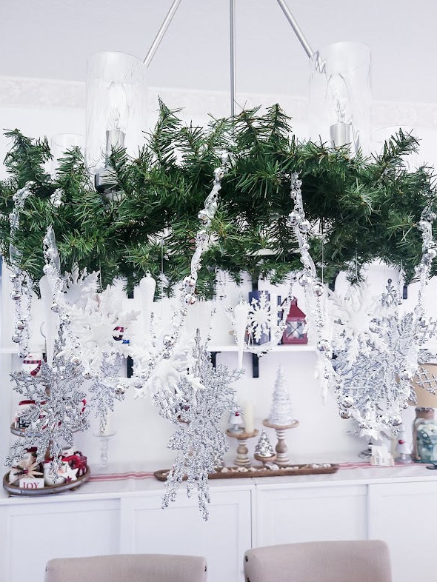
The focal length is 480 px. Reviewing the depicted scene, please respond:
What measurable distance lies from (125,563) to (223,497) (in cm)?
66

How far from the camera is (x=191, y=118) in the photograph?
2390 millimetres

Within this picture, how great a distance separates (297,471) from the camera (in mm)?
2192

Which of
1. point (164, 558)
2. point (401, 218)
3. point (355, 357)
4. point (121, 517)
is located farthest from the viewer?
point (121, 517)

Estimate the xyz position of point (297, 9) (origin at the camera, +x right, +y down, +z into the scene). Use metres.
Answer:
(0.27, -0.95, 1.62)

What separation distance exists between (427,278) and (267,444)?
1.80 m

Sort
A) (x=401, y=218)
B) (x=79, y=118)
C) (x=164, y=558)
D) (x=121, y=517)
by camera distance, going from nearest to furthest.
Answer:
1. (x=401, y=218)
2. (x=164, y=558)
3. (x=121, y=517)
4. (x=79, y=118)

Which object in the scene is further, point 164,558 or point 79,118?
point 79,118

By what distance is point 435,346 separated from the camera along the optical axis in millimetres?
2556

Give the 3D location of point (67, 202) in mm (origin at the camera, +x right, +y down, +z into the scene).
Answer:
(-181, -106, 569)

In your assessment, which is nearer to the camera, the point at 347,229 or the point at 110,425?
the point at 347,229

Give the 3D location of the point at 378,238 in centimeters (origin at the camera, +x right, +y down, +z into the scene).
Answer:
(21, -7, 63)

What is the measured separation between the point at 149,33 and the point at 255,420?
183 cm

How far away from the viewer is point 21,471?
201cm

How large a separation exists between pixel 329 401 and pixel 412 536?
709 mm

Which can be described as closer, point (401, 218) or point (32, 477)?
point (401, 218)

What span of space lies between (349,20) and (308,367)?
160 cm

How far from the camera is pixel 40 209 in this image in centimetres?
56

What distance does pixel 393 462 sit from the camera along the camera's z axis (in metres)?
2.33

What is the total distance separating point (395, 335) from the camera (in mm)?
843

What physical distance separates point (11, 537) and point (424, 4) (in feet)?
8.22

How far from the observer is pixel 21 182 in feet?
1.98

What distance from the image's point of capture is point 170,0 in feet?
5.20
